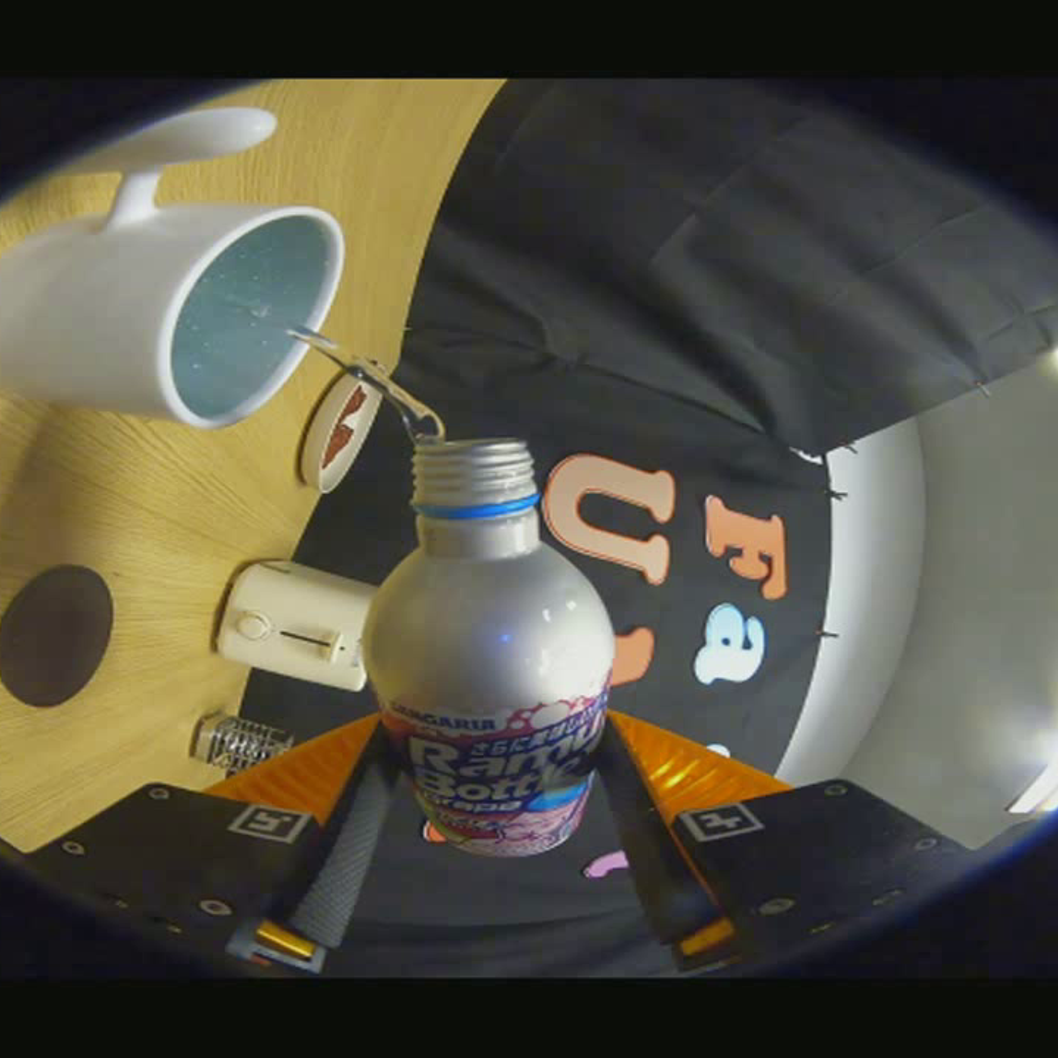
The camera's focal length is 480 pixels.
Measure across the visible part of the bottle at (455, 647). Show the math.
Physical size ≈ 5.9 cm
Edges: (363, 647), (613, 647)
Size in the image = 613 - 363 = 250 px
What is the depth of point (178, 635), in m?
0.33
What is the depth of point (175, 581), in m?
0.29
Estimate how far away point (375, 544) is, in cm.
72.6
